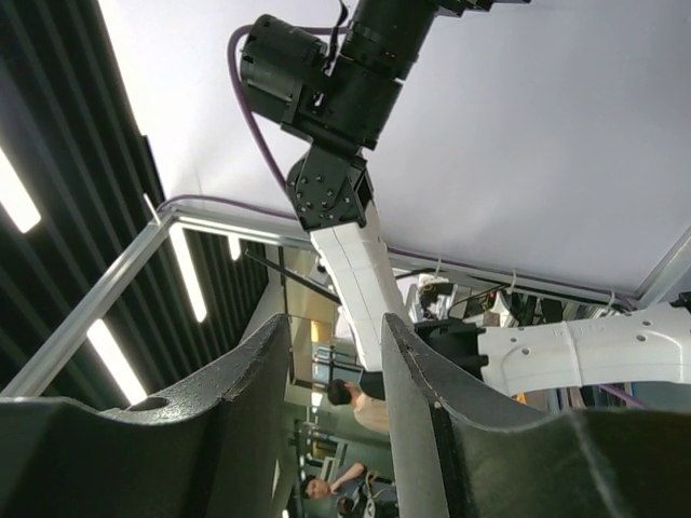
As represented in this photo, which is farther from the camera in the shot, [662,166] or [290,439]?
[290,439]

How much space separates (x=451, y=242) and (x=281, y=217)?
1.082 feet

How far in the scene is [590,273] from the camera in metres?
0.750

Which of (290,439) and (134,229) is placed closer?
(134,229)

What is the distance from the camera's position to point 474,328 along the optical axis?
46.5 centimetres

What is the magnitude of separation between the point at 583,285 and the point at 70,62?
2243 mm

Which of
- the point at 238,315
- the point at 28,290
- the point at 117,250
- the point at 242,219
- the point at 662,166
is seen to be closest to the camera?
the point at 662,166

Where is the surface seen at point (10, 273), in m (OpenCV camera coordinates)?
(-1.438, 0.047, 1.794)

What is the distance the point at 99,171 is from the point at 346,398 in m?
2.375

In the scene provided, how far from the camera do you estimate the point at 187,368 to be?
3.554 metres

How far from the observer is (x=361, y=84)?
0.320 m

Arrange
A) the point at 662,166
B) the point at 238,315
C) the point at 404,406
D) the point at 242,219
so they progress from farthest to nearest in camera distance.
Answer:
1. the point at 238,315
2. the point at 242,219
3. the point at 662,166
4. the point at 404,406

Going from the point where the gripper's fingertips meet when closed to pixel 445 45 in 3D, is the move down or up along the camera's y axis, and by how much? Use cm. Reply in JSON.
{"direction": "up", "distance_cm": 30.5}

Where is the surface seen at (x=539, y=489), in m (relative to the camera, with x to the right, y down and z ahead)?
(0.018, 0.021, 0.040)

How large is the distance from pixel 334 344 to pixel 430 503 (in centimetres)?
459.9

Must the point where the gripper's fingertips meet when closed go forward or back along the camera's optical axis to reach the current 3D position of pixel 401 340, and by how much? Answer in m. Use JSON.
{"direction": "back", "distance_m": 0.035}

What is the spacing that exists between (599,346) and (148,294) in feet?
9.575

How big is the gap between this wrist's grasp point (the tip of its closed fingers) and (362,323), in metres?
0.288

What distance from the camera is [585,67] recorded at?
52.9 cm

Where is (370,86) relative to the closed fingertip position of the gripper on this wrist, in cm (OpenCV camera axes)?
(2.3, -15.4, 17.1)

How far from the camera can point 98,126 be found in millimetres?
2145

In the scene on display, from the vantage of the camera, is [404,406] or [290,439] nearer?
[404,406]

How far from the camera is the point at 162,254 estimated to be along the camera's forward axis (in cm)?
292.5

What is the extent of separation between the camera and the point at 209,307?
373.3 cm

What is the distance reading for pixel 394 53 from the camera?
0.311 metres

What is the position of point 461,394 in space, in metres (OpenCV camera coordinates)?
(0.022, 0.025, 0.080)

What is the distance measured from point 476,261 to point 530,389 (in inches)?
15.52
